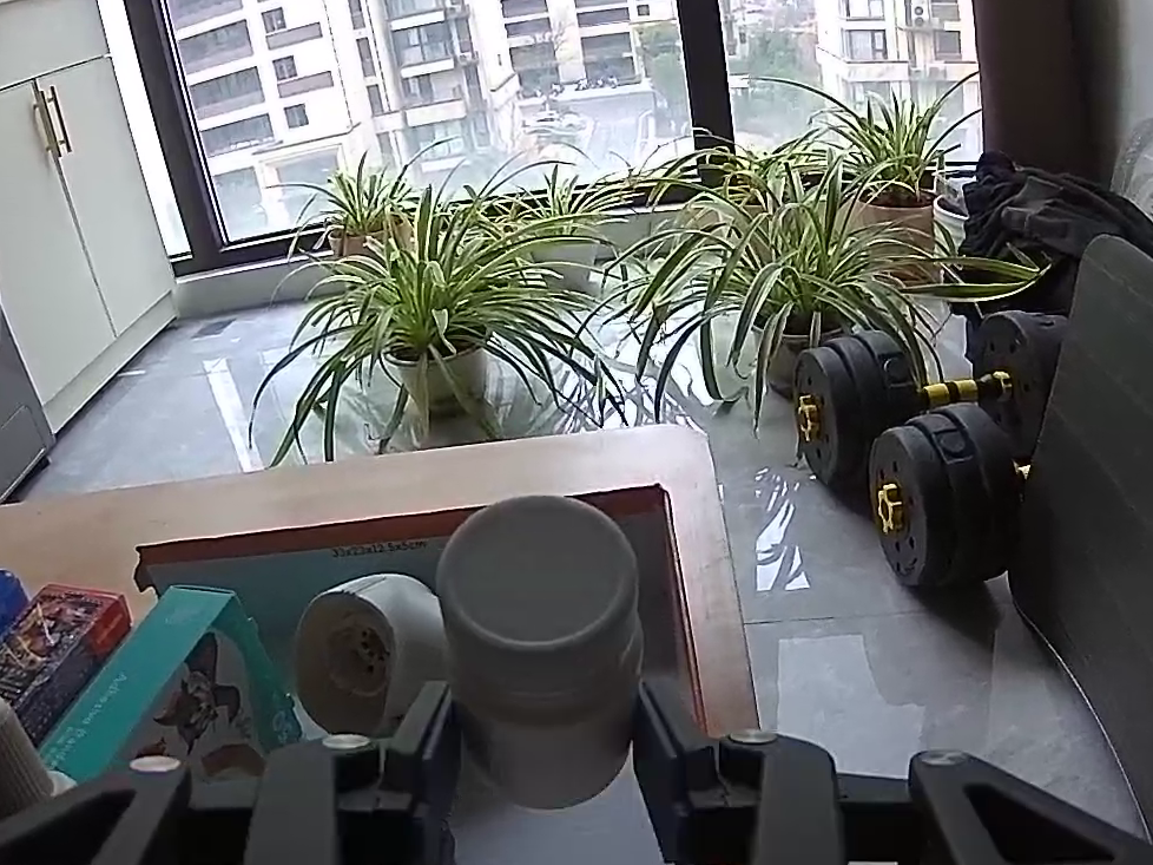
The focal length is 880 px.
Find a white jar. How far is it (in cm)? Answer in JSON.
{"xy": [542, 646], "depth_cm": 10.6}
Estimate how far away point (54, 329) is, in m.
1.478
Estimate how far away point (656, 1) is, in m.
1.569
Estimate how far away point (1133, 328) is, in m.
0.577
